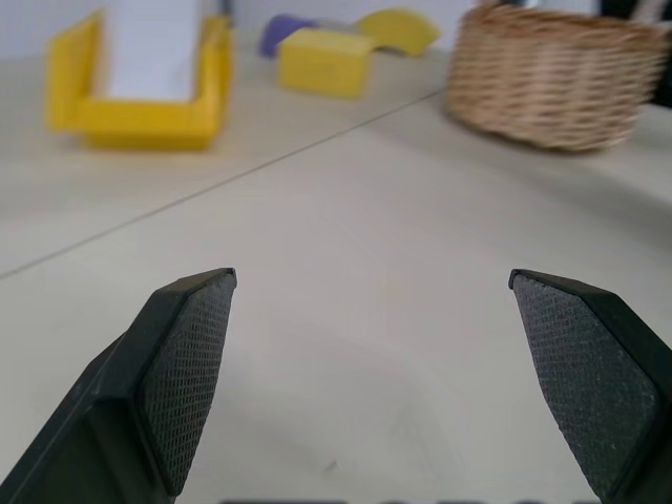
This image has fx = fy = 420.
Camera-to-surface at (541, 36) range?
[A] 77 cm
[B] 166 cm
[C] 36 cm
[D] 17 cm
Answer:
[C] 36 cm
Camera-to-surface at (588, 323) range?
[A] 7 cm
[B] 51 cm
[C] 27 cm
[D] 14 cm
Answer:
[A] 7 cm
Camera-to-surface at (612, 453) range?
[A] 25 cm
[B] 7 cm
[C] 10 cm
[D] 16 cm
Answer:
[B] 7 cm
Camera-to-surface at (564, 365) range?
[A] 17 cm
[B] 8 cm
Answer:
[B] 8 cm
Camera-to-surface at (226, 318) range?
[A] 33 cm
[B] 18 cm
[C] 5 cm
[D] 10 cm
Answer:
[D] 10 cm
Camera-to-surface at (595, 307) range?
[A] 43 cm
[B] 24 cm
[C] 7 cm
[D] 13 cm
Answer:
[C] 7 cm
